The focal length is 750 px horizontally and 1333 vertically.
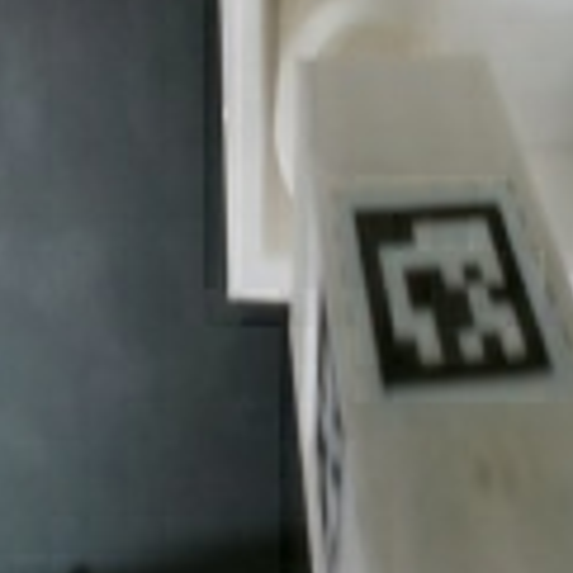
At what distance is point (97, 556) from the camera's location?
23.7 cm

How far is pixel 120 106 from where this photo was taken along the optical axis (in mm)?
172

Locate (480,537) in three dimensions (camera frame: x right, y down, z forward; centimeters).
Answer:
(1.8, 1.3, 7.0)

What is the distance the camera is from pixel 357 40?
0.12 m

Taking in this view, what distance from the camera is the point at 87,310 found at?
0.20 meters

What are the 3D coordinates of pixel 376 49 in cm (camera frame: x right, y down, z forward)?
(1.5, -2.3, 12.6)

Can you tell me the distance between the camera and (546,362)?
0.265 feet

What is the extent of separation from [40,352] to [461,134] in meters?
0.14

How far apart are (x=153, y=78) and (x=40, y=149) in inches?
1.17

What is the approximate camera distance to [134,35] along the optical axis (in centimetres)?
16.5

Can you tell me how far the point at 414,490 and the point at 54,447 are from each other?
0.543 ft

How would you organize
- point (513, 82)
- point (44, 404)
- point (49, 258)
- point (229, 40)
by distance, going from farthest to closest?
1. point (44, 404)
2. point (49, 258)
3. point (513, 82)
4. point (229, 40)

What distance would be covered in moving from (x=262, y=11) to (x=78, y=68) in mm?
59

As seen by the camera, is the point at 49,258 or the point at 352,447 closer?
the point at 352,447

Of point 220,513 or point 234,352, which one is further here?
point 220,513

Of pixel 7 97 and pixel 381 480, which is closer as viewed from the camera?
pixel 381 480

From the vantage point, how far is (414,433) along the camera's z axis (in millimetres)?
76

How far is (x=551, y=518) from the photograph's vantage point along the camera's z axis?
0.07 m

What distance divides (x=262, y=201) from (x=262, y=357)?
64 millimetres

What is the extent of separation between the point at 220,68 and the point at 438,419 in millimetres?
101

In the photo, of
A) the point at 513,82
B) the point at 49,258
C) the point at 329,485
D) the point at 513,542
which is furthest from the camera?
the point at 49,258

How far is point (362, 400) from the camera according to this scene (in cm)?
7.9

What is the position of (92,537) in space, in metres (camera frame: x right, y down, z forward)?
(-0.058, 0.042, 0.234)
